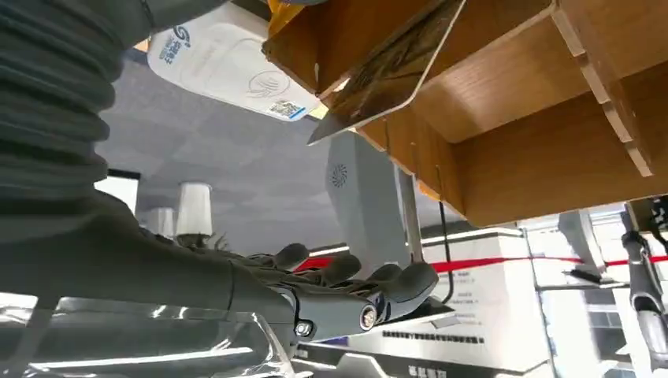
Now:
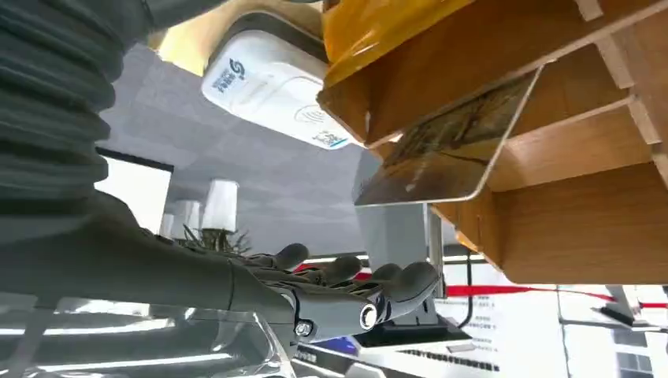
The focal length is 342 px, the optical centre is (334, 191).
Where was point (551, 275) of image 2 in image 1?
[509, 213]
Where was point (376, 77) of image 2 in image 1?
[322, 28]
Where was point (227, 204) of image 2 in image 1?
[200, 207]
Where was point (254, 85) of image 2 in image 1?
[202, 52]
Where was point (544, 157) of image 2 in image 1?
[493, 100]
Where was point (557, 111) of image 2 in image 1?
[490, 32]
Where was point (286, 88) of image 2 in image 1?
[235, 53]
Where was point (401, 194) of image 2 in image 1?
[347, 122]
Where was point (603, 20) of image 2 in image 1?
out of view
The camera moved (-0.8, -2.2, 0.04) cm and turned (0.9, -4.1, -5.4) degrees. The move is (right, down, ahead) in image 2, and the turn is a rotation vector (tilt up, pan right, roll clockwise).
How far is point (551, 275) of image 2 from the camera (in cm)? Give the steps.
In image 1: (509, 213)
Lens distortion: small
Without the rotation = (509, 213) rotated by (-0.9, 4.1, 5.4) degrees = (538, 238)
Disparity in y = 238 - 275 = -37 px
Pixels from centre = 238 - 191 = 47 px
Depth = (focal length · move down - pixels from centre · move ahead) / disparity = (342 · (-2.2) - 47 · 0.04) / (-37) = (-752.4 - 1.88) / (-37) = -754.28 / (-37) = 20.4 cm
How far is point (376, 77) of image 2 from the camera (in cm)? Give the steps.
In image 1: (322, 28)
Lens distortion: small
Without the rotation = (322, 28) rotated by (-0.9, 4.1, 5.4) degrees = (362, 35)
Disparity in y = 35 - 77 = -42 px
Pixels from centre = 35 - 191 = -156 px
Depth = (focal length · move down - pixels from centre · move ahead) / disparity = (342 · (-2.2) - (-156) · 0.04) / (-42) = (-752.4 - (-6.24)) / (-42) = -746.16 / (-42) = 17.8 cm
